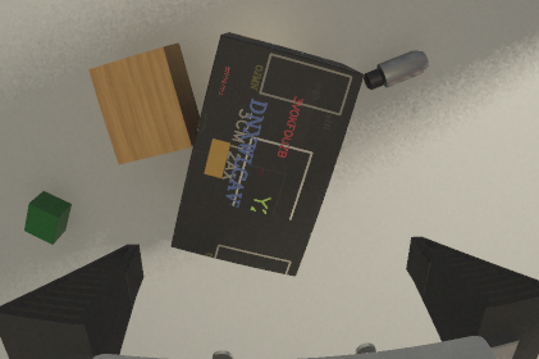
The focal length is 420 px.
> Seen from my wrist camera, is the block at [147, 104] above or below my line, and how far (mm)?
In gripper coordinates, the vertical delta from the gripper's pointing axis to the block at [147, 104] is 34 mm up.
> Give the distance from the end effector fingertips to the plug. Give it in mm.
The separation between the fingertips and the plug measures 205 mm.
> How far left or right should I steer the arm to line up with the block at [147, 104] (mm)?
Measured sideways from the fingers, the position of the block at [147, 104] is 78 mm to the left.
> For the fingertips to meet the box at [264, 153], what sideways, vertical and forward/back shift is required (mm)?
The arm brings its fingertips to the box at [264, 153] by translating the gripper 0 mm to the left, 6 mm up and 119 mm forward.
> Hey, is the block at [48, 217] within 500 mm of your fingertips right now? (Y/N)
Y
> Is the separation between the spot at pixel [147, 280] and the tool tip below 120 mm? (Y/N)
N
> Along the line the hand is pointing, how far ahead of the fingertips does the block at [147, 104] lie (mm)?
In the pointing direction, the distance still to close between the jaws and the block at [147, 104] is 137 mm.
